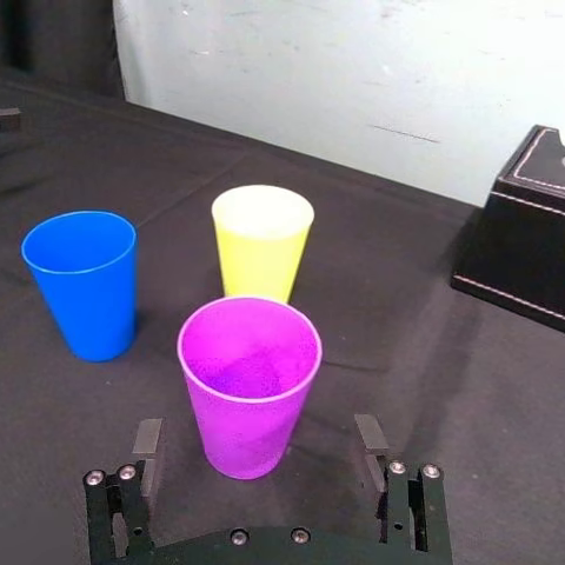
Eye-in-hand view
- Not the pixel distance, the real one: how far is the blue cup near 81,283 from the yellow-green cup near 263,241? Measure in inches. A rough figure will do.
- 4 inches
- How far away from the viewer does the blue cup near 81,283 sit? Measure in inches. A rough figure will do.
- That's 10 inches.
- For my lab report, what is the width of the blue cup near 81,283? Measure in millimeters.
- Maybe 57 millimeters.
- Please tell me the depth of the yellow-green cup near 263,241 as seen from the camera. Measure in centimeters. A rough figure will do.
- Approximately 27 centimeters.
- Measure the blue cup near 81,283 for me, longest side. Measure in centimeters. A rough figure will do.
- It's 9 centimeters long.
